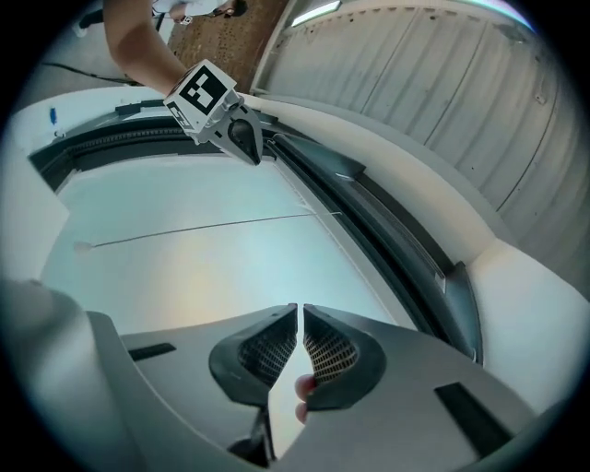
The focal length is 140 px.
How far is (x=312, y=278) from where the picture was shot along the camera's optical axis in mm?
236

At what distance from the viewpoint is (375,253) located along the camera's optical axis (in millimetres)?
220

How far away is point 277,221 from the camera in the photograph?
0.974ft

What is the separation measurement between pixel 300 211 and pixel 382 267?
23.2 cm

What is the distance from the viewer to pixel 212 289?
0.523 feet

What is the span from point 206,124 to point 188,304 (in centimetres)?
25.7

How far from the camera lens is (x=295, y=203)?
376mm

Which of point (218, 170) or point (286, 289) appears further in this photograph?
point (218, 170)

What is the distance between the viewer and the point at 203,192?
26.6 centimetres

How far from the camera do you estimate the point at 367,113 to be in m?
0.99

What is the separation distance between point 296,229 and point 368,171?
2.992ft

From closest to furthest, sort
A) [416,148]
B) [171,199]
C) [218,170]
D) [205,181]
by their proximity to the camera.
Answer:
[171,199] < [205,181] < [218,170] < [416,148]

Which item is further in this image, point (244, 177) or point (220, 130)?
point (244, 177)

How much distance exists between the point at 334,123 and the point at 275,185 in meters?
1.15

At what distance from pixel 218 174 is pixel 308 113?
1525mm

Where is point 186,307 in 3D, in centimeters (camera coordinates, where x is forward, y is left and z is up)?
(13.1, 13.4, -8.5)

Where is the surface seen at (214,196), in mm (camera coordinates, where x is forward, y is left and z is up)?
(270, 181, 87)

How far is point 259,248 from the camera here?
0.23 metres

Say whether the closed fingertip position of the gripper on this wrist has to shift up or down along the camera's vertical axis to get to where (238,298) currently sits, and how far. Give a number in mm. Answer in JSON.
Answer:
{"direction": "down", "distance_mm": 28}

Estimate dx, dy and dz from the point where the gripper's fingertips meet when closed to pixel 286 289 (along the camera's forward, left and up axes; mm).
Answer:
(97, 11, -28)

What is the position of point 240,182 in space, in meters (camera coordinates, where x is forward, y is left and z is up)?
(0.343, 0.154, 0.147)

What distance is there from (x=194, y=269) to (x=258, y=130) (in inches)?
10.42

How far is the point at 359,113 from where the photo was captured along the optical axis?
0.89 metres

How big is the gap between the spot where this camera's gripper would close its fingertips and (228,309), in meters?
0.10

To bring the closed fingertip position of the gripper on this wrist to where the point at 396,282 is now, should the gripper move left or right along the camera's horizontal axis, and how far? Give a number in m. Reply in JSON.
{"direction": "right", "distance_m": 0.168}

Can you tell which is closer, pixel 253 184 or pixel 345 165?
pixel 253 184

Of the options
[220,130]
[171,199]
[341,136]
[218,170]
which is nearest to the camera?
[220,130]
